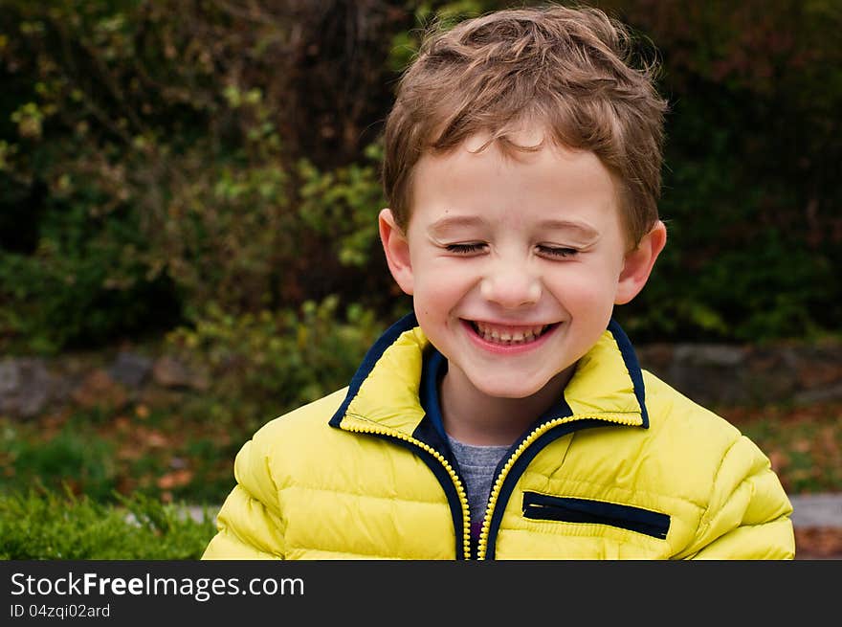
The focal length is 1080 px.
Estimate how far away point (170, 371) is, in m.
7.789
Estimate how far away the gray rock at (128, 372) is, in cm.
788.7
